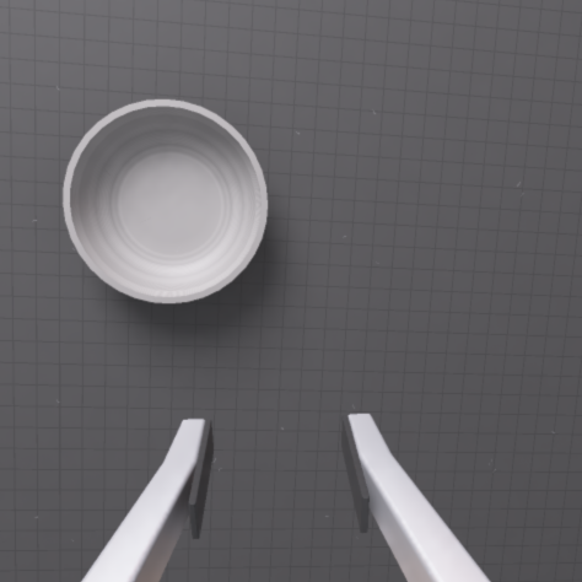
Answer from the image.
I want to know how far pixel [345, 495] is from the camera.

Close to 279 mm.

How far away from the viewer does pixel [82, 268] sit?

Roughly 249 mm.

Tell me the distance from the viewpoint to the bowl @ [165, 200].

It's about 245 mm away.

